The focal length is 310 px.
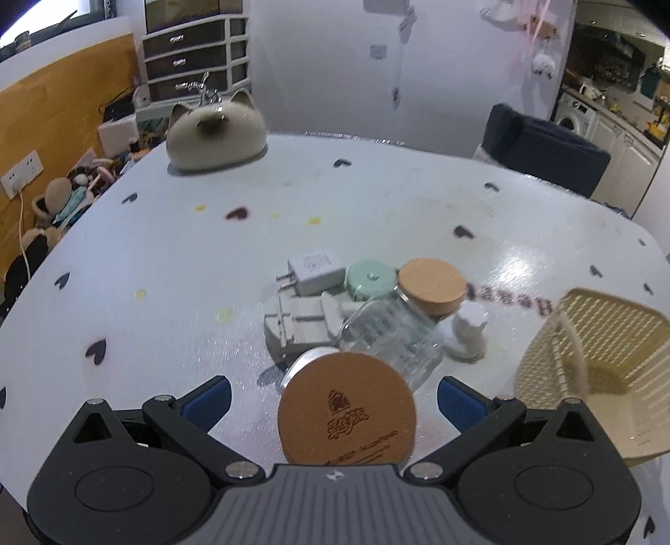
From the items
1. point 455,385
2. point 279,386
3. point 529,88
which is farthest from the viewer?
point 529,88

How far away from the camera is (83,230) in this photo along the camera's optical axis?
367 mm

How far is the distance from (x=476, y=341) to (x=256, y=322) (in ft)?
0.653

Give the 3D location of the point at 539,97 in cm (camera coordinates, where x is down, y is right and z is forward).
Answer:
(-76.8, 75.2, 76.2)

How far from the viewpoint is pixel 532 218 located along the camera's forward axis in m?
0.414

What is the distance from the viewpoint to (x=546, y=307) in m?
0.304

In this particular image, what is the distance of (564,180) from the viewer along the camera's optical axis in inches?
23.66

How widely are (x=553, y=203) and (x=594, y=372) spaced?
36.4 cm

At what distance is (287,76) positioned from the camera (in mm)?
921

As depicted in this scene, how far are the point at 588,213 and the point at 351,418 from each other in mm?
619

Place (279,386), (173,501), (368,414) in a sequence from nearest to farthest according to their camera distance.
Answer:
1. (173,501)
2. (368,414)
3. (279,386)

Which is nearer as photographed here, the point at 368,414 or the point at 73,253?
the point at 368,414

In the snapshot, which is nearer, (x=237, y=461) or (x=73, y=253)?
(x=237, y=461)

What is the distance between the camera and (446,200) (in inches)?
16.53

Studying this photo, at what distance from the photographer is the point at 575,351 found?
0.468ft

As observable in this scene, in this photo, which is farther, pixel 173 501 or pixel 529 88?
pixel 529 88

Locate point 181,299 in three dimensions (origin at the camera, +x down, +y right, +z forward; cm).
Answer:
(-0.7, -15.5, 29.2)

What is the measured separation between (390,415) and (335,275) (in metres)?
0.142

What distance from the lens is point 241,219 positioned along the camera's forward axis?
37.3 centimetres

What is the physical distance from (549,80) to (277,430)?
1.278 meters

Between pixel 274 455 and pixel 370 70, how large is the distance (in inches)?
45.64

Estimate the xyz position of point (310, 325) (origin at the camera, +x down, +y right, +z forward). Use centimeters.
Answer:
(1.5, -1.9, 25.6)

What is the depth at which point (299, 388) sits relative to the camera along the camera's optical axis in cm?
21.3
